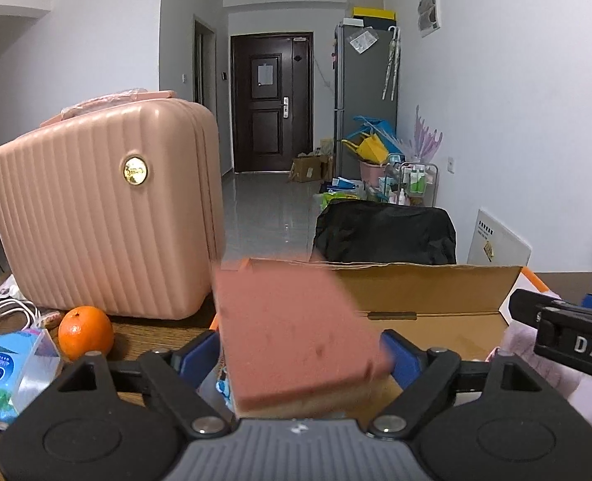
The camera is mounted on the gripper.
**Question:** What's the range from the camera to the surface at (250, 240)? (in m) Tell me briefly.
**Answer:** I'd say 2.43 m.

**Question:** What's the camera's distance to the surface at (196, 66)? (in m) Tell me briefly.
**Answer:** About 2.95 m.

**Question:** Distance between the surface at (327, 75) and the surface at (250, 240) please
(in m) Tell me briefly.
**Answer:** It's about 2.88 m.

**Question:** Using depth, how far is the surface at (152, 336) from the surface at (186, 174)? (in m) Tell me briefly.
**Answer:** I get 0.18 m.

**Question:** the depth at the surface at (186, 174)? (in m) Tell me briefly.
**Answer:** Around 0.26 m.

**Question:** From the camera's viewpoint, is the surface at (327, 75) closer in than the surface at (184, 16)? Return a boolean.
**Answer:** False

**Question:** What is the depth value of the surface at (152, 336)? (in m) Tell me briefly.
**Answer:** It's 0.30 m away.

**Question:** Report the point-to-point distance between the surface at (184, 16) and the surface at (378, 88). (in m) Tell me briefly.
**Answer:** Straight line: 1.97 m.

